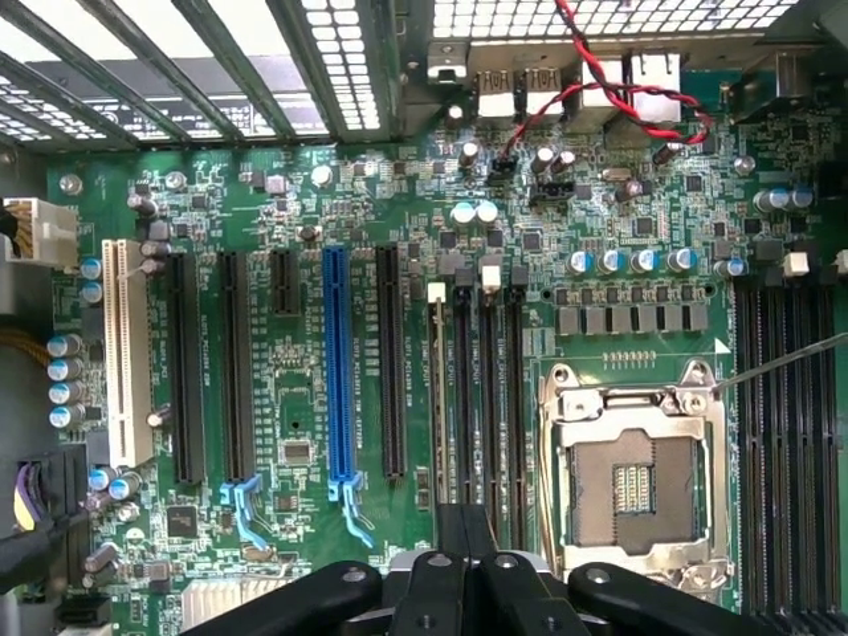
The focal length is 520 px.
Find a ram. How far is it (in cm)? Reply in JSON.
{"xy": [437, 399], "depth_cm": 20.9}
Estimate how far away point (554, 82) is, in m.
0.195
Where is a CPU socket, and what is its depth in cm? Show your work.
Position in the image: (636, 478)
Opposite edges: (543, 485), (726, 479)
Span in pixels = sqrt((726 - 543)**2 + (485 - 479)**2) = 183 px
Real span ~ 7.5 cm
Depth = focal length * real span / span in pixels = 520 * 7.5 / 183 = 21.3 cm
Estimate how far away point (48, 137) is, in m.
0.192
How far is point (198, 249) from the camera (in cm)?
20.9
